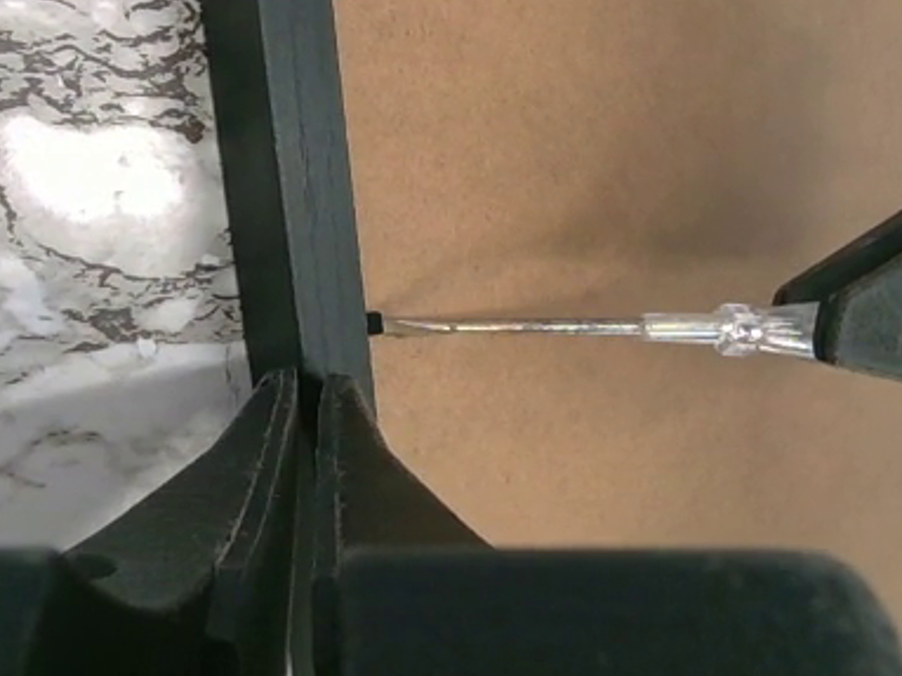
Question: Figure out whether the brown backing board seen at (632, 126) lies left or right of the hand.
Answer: The answer is right.

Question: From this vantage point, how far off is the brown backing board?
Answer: Looks like 21.5 cm.

